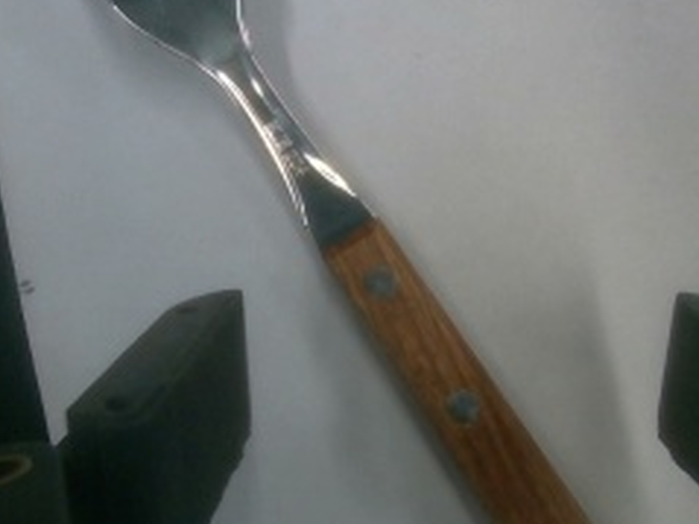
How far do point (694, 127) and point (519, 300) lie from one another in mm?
49

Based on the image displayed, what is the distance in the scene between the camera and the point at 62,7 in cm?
13.6

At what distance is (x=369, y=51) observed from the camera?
0.425 feet

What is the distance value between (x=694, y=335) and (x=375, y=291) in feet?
0.189

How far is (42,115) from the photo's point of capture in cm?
13.5

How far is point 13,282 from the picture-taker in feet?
0.440

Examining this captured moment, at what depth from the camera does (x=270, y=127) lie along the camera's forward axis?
130mm

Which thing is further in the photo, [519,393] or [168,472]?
[519,393]

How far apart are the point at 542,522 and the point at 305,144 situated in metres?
0.087

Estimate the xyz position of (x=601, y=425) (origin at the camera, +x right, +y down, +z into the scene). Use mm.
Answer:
(50, 33, 122)

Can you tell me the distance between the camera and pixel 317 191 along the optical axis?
0.420 ft

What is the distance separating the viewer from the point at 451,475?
0.124 m

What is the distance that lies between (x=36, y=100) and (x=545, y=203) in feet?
0.345

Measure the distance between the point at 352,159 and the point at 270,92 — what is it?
2.1 cm

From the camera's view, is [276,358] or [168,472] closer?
[168,472]

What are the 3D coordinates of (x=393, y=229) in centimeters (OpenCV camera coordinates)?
(0.9, -0.6, 12.8)

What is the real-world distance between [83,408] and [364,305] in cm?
6.3

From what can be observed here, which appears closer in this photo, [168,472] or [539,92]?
[168,472]

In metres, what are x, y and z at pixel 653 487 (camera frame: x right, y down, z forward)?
(0.061, 0.045, 0.120)

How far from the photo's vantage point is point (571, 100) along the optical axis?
12.6 cm

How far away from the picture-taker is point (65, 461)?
0.067 metres
